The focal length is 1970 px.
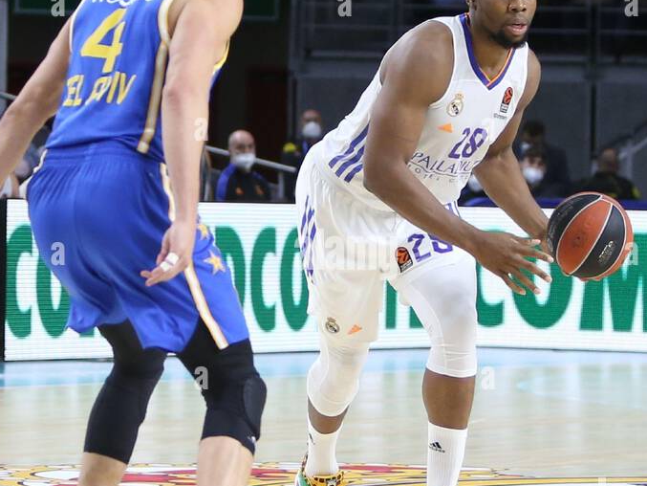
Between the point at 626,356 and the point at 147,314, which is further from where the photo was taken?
the point at 626,356

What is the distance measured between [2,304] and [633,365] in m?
5.52

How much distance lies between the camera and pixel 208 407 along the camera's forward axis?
574 cm

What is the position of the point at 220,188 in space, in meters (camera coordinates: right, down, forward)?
(-1.01, -0.53, 19.44)

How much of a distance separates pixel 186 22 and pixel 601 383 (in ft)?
34.2

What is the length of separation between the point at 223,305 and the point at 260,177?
14.3 metres

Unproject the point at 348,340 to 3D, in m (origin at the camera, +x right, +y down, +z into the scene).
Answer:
(0.10, 0.38, 7.73)

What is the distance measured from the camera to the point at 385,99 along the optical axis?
24.1 feet

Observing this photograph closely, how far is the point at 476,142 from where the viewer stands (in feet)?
25.2

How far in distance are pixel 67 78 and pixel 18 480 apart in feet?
11.9

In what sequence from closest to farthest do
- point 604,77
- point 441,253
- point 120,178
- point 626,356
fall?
point 120,178 → point 441,253 → point 626,356 → point 604,77

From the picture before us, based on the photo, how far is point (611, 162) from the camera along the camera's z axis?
20.5 metres

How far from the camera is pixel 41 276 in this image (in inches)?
646

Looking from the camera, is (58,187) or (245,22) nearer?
(58,187)

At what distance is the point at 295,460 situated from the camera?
10154 millimetres

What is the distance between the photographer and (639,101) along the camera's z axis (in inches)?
960

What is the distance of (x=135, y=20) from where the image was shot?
18.7ft

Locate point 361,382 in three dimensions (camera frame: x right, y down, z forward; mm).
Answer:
(296, 1078, 15286)

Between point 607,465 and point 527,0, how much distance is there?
3384mm

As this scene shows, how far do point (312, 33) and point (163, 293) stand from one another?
64.5 feet

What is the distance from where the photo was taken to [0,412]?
12.4 m

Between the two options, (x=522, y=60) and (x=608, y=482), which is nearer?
(x=522, y=60)

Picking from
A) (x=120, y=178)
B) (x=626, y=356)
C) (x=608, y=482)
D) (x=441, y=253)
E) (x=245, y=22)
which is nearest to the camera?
(x=120, y=178)
